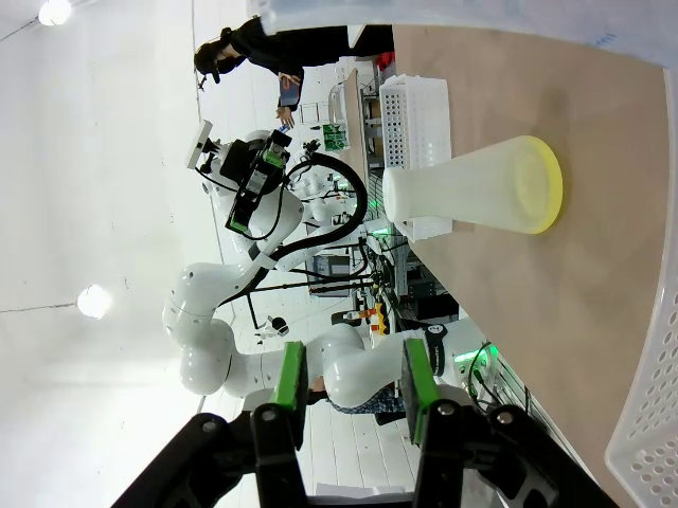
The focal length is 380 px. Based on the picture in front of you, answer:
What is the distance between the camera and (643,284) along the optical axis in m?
0.232

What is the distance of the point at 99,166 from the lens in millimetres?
3990

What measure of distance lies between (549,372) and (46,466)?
398.9 centimetres

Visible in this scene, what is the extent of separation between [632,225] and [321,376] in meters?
0.746

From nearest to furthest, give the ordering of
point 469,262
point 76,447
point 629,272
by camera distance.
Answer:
point 629,272 → point 469,262 → point 76,447

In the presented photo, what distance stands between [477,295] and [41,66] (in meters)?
5.574

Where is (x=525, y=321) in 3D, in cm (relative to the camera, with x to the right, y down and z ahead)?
(22.9, 7.6, 43.3)

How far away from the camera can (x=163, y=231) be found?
4408mm

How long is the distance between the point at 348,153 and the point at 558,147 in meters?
1.811

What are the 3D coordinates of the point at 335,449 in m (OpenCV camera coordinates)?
(-0.043, 1.464, 2.711)

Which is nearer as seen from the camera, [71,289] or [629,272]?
[629,272]

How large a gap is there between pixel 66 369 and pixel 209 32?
4528 millimetres

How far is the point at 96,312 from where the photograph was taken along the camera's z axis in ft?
9.665

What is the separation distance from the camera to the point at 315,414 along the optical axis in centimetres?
309.6

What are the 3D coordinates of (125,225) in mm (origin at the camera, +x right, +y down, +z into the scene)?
(-2697, -420, 4278)

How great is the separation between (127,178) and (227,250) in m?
1.563

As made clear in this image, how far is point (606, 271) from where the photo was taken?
0.913 feet

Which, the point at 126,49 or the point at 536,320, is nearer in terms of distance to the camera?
the point at 536,320

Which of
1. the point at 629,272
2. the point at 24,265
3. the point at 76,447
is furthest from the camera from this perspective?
the point at 24,265

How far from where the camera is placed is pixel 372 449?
2.673 meters

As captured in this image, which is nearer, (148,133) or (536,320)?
(536,320)

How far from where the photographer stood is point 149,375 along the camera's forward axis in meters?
3.841

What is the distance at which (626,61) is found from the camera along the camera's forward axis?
0.205 meters
